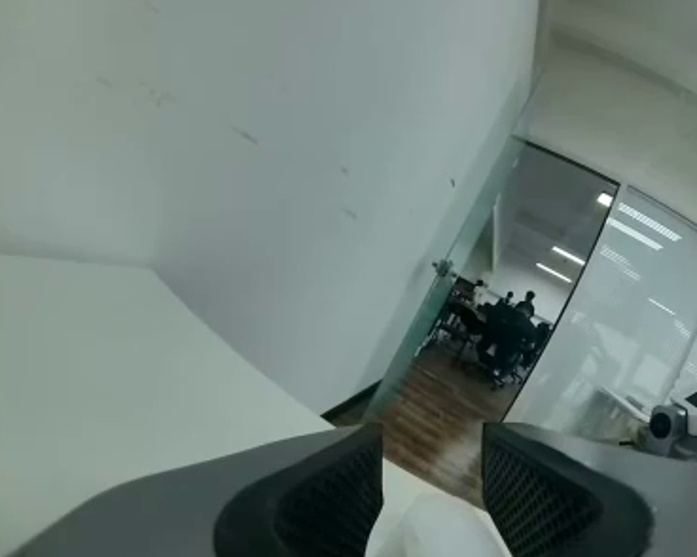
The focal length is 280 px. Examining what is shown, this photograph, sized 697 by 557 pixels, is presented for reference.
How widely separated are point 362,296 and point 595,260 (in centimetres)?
190.7

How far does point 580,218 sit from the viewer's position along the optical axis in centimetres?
194.1

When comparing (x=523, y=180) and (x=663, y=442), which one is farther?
(x=523, y=180)

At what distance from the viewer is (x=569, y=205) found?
1.980m

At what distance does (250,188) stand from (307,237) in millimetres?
220

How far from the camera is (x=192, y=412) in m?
0.233

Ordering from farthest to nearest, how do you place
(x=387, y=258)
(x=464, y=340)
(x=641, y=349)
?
1. (x=464, y=340)
2. (x=641, y=349)
3. (x=387, y=258)

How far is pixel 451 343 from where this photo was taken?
343.9 cm

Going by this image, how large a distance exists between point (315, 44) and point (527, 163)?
2.354 meters

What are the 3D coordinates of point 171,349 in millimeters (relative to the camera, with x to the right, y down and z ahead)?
(-193, 73, 299)

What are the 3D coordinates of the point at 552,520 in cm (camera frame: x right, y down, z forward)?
(4.6, 6.2, 4.6)

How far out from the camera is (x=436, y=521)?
0.117 metres

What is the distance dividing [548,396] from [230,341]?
7.603ft

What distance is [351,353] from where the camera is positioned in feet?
4.346

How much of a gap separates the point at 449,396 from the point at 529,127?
2545mm

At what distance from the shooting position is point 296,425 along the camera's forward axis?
276 millimetres

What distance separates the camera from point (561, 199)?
200.5 centimetres

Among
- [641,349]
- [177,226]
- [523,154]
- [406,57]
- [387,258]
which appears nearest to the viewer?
[177,226]

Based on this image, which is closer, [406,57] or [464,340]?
[406,57]

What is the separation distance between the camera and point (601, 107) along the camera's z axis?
5.219 ft

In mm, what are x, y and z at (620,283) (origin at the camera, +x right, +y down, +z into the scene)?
(2072, 27, 1566)

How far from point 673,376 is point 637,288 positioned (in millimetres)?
858

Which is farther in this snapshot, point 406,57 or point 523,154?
point 523,154
